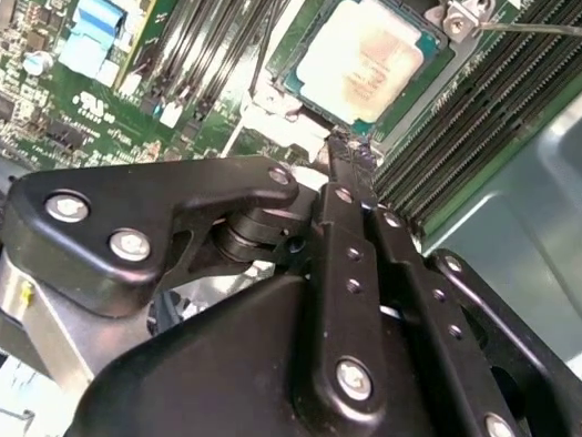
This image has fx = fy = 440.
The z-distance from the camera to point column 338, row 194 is 121mm.
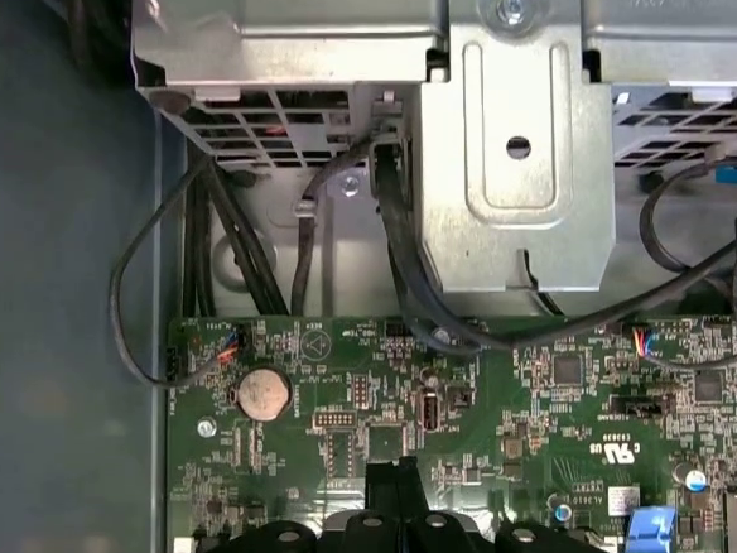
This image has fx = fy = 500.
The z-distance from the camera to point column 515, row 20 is 125mm.
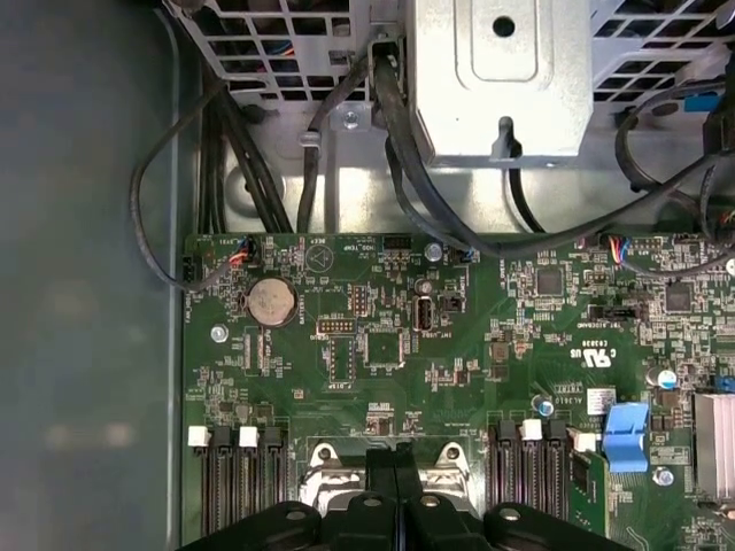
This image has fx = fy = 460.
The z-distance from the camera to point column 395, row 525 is 97mm.
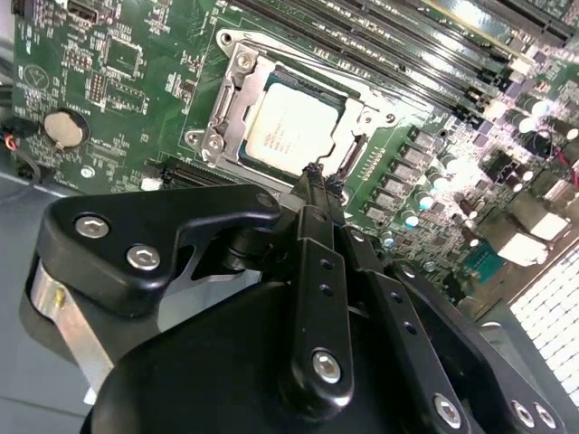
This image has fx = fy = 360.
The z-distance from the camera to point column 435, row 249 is 240mm.
